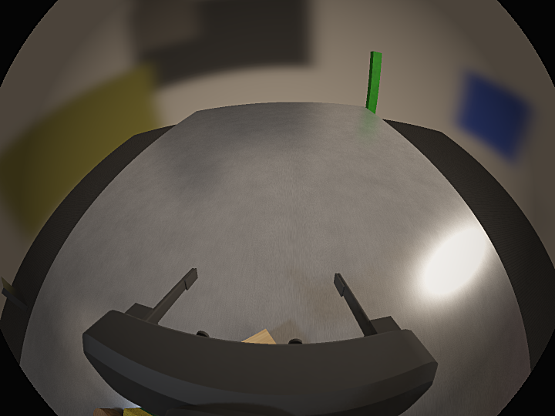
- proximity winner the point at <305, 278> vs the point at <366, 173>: the point at <305, 278>
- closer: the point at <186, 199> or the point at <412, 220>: the point at <412, 220>
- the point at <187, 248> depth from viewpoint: 301 millimeters
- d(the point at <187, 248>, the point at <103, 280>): 207 millimeters
